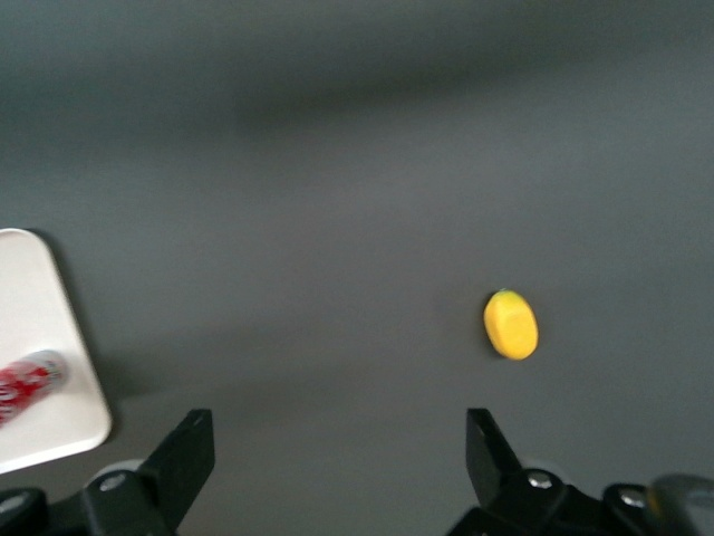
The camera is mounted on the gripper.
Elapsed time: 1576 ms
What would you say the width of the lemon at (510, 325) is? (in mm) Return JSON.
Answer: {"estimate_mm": 59}
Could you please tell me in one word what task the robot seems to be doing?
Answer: Sorting
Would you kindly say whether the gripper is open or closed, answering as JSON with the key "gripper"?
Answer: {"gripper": "open"}
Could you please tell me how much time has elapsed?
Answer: The elapsed time is 1576 ms.
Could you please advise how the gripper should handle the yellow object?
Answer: Please centre the jaws over it and close them gently so that it doesn't roll or slip away.
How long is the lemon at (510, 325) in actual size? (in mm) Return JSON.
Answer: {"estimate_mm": 83}
